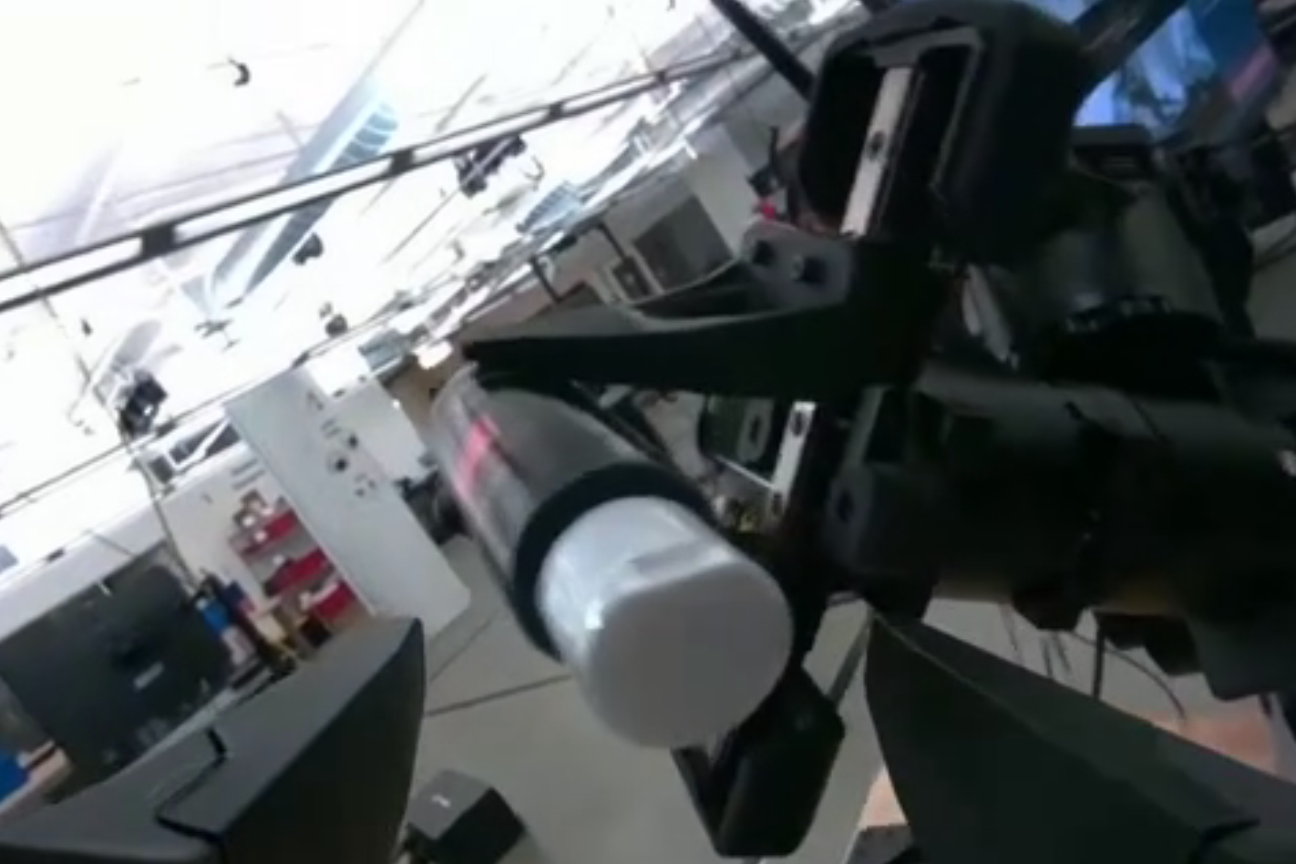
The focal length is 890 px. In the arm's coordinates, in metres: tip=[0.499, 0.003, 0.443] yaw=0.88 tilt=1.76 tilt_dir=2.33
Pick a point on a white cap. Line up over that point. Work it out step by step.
White cap: at (665, 613)
Spot straight below the gripper: (649, 649)
Error right in the picture ~ 0.005 m
Error up in the picture ~ -0.012 m (measured parallel to the ground, though from here the point appears above the landing spot)
Picture right, in the arm's axes = (cos(yaw), sin(yaw)) = (cos(0.88), sin(0.88)) = (0.637, 0.771)
Picture up, in the arm's axes = (-sin(yaw), cos(yaw)) = (-0.771, 0.637)
Move = error right * picture right + error up * picture up = 0.005 * (0.637, 0.771) + (-0.012) * (-0.771, 0.637) = (0.012, -0.004) m
New position = tip + move = (0.499, 0.003) + (0.012, -0.004) = (0.511, -0.001) m
Length of the move = sqrt(0.012**2 + (-0.004)**2) = 0.013 m
Lined up before the move (within 0.02 m)? 0.013 < 0.02, so yes
